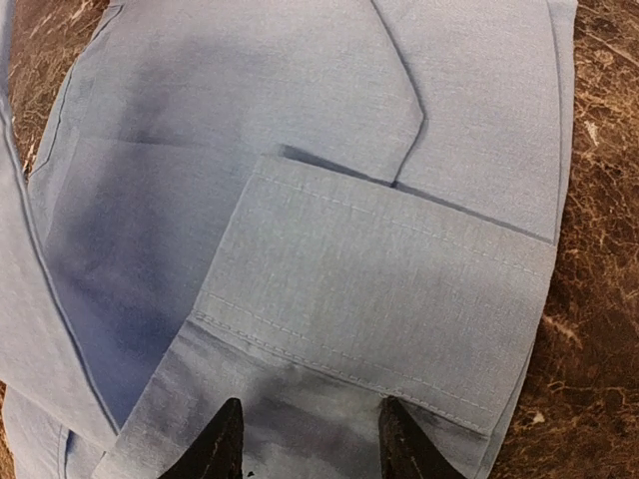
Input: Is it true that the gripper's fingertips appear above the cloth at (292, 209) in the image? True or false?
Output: false
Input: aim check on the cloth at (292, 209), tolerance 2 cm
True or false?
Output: false
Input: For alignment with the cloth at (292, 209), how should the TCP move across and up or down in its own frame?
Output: left by 0.6 cm and up by 5.1 cm
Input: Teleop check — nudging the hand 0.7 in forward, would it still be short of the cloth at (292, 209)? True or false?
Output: true
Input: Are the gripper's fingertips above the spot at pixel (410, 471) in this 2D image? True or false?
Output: true
